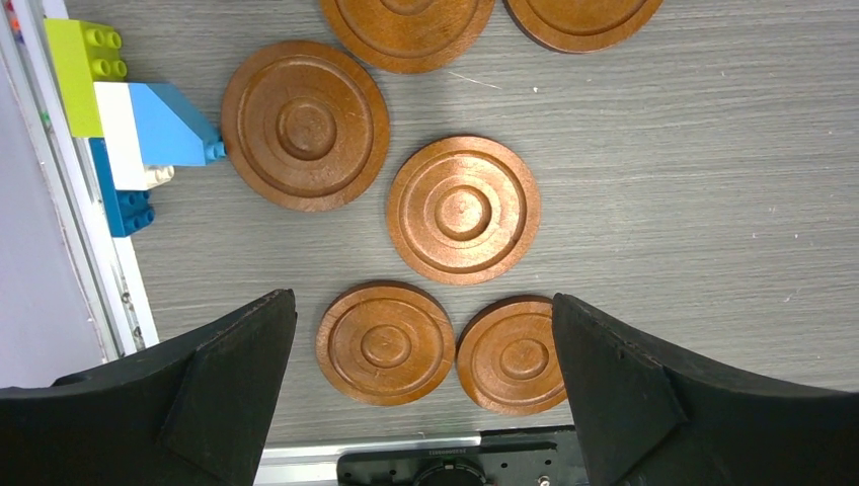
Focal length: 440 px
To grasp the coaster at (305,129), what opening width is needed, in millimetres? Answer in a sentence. A gripper closing on the coaster at (305,129) needs an opening of about 108mm.
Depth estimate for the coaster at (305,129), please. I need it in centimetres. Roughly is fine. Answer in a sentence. The camera is separated from the coaster at (305,129) by 29cm.
